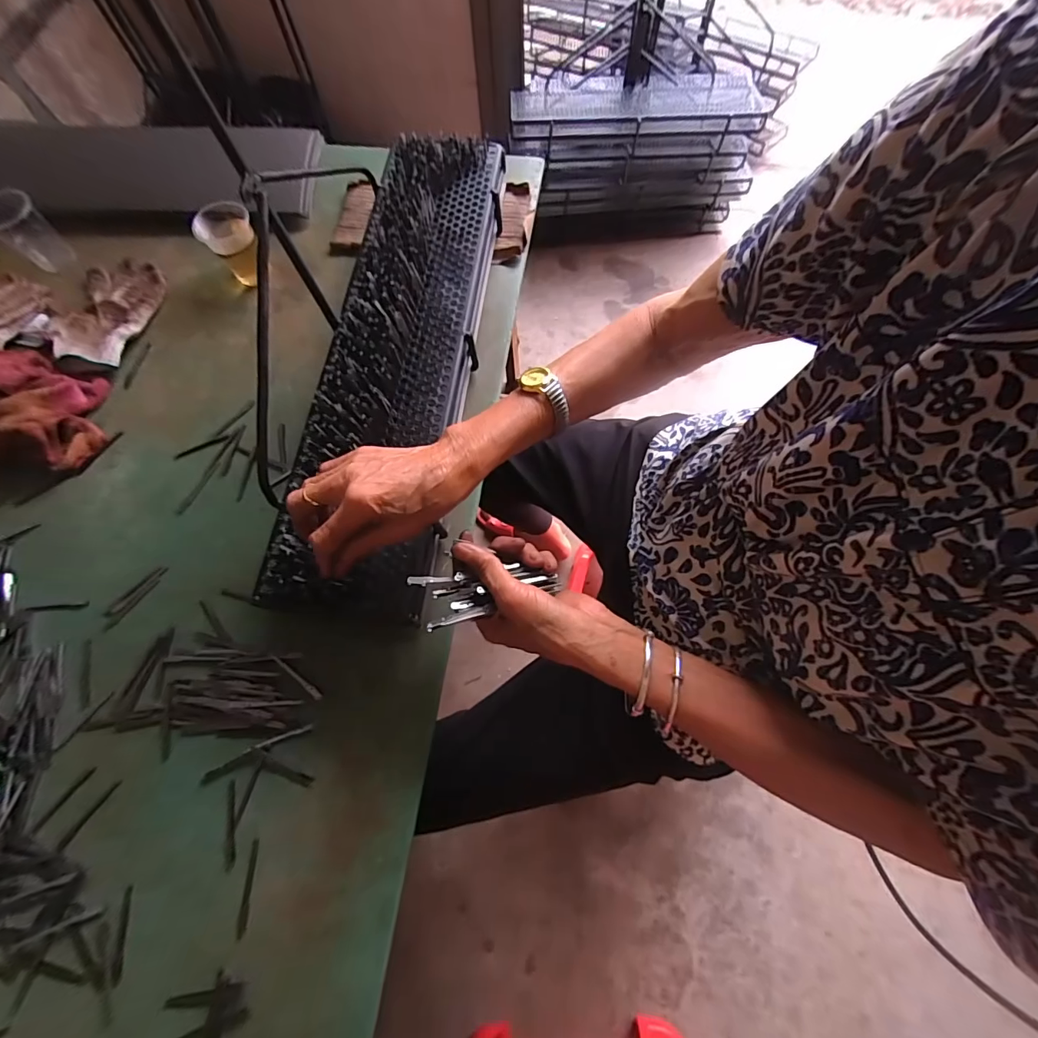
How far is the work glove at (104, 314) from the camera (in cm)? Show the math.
Edges: (131, 258), (59, 359)
Real size ≈ 15.9 cm
Size in the image = √((131 − 59)² + (359 − 258)²) = 124 px
Focal length ≈ 450 px
Depth = focal length × real size / size in the image = 450 × 15.9 / 124 = 57.7 cm
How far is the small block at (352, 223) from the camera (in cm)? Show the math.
Edges: (363, 181), (341, 255)
Real size ≈ 10.8 cm
Size in the image = √((363 − 341)² + (255 − 181)²) = 77 px
Depth = focal length × real size / size in the image = 450 × 10.8 / 77 = 63.1 cm
